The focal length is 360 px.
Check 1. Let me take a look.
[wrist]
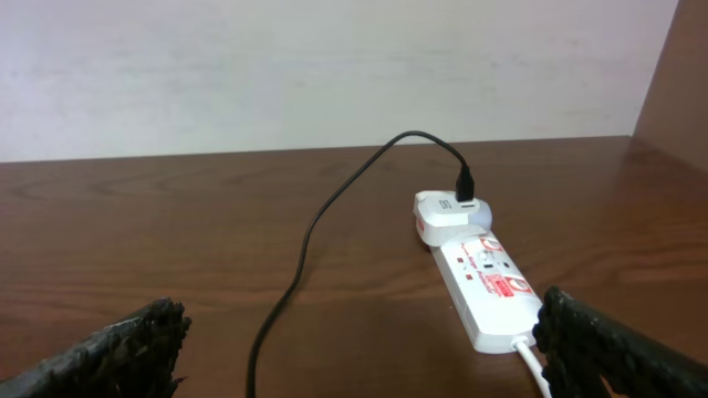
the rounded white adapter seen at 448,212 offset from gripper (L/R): 9.4 centimeters right.
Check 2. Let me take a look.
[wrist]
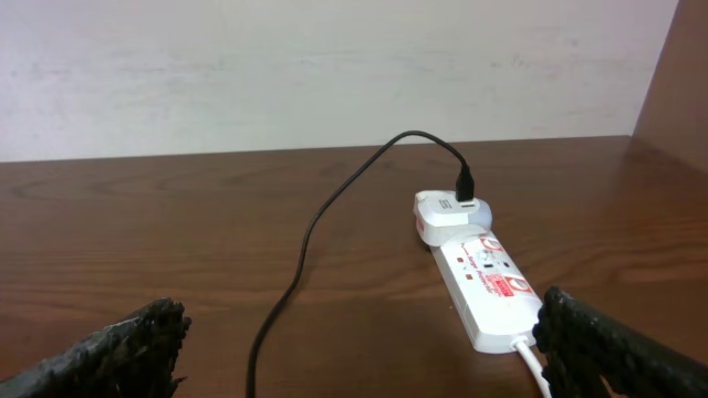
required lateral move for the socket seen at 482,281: Right.
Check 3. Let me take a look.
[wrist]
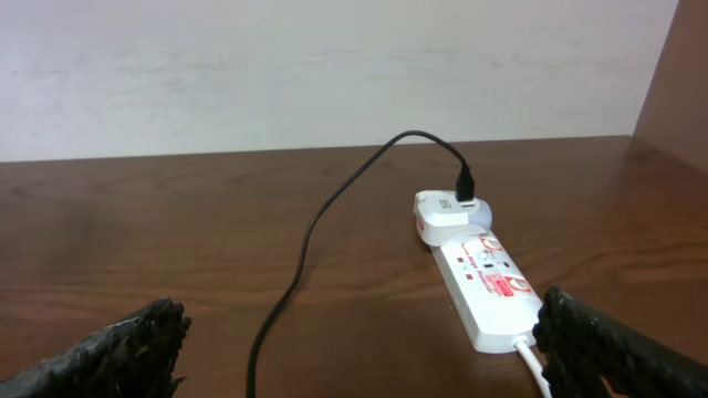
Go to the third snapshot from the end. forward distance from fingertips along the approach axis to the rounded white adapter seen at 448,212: 24.1 centimeters.
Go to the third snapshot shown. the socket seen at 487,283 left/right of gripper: Right.
